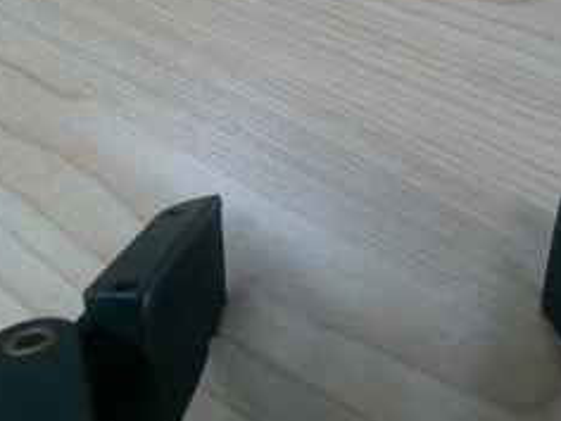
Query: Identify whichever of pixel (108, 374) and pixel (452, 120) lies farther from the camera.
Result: pixel (452, 120)
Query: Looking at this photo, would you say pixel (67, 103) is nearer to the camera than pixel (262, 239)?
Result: no
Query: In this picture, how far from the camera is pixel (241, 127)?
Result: approximately 12.9 centimeters
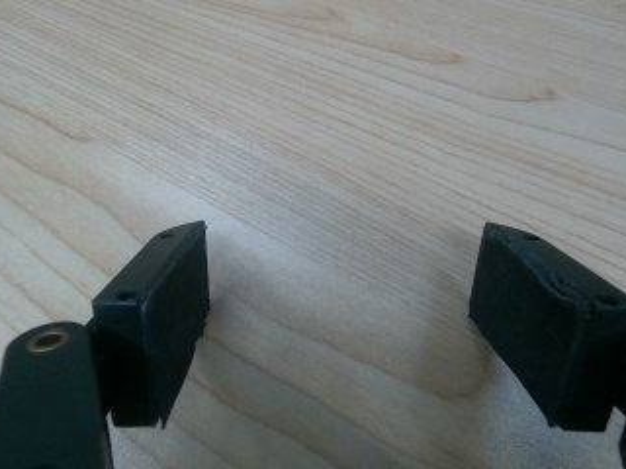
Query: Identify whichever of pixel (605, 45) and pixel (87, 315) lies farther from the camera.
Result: pixel (605, 45)
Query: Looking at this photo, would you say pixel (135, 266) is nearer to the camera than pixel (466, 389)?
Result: yes
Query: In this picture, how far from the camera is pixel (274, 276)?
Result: approximately 11.0 centimeters
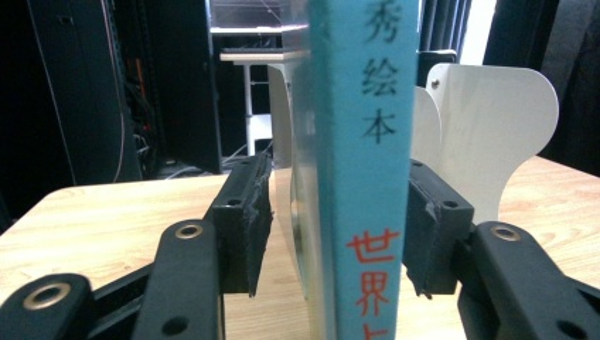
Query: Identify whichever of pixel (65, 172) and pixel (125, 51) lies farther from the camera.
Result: pixel (125, 51)
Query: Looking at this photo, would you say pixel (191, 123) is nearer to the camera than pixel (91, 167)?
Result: no
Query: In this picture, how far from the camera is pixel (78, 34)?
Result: approximately 108.0 centimeters
